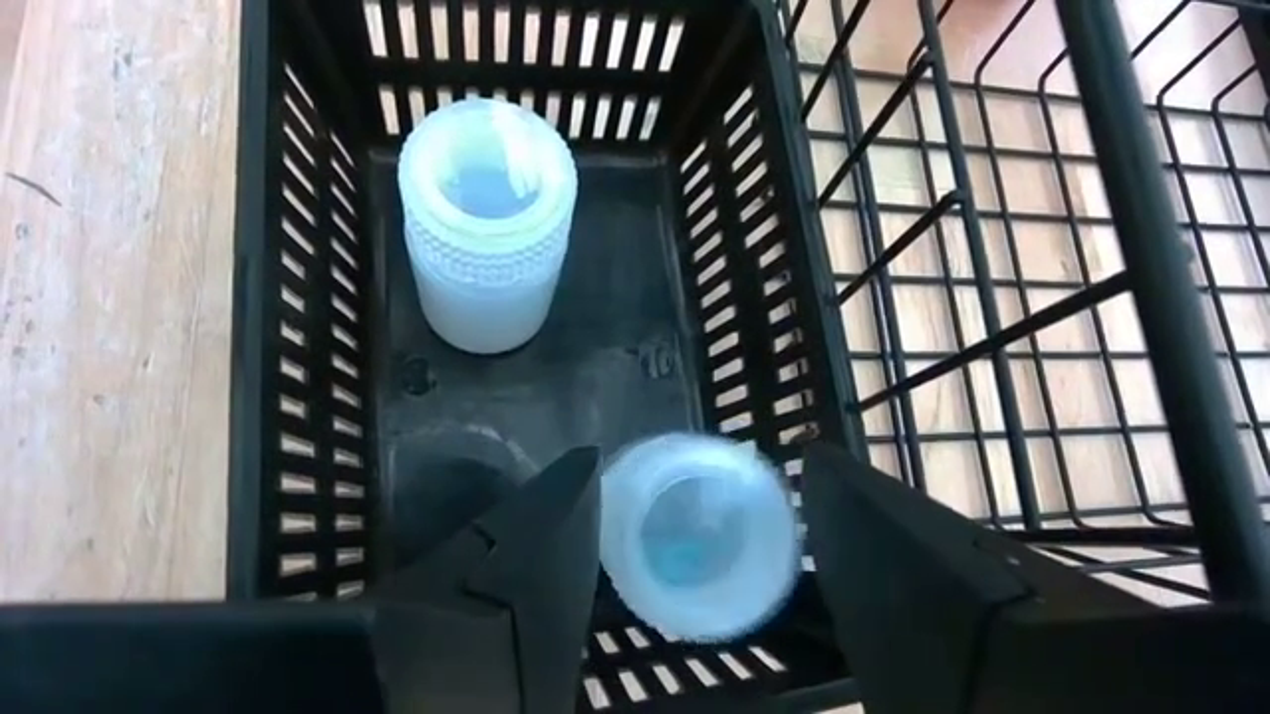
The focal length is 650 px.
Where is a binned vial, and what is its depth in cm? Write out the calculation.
Position in the image: (487, 225)
Edge pixels: (403, 226), (570, 226)
Size in the image = 570 - 403 = 167 px
True size ~ 3.1 cm
Depth = focal length * true size / size in the image = 650 * 3.1 / 167 = 12.1 cm
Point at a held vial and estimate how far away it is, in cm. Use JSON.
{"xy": [693, 552], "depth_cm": 10.3}
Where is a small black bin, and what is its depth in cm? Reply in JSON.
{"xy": [318, 298], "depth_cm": 13.3}
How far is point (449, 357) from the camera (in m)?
0.166
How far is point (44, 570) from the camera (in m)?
0.135
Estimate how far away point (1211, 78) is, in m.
0.269
